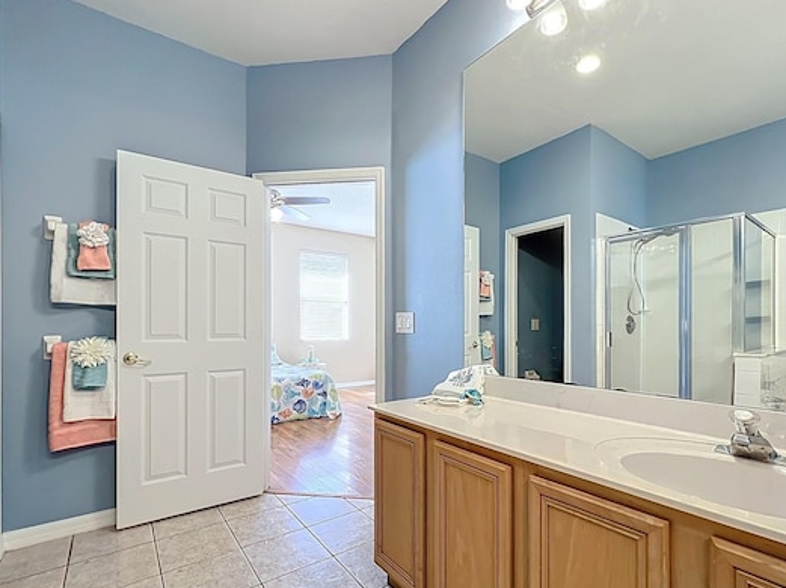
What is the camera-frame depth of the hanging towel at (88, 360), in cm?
210.0
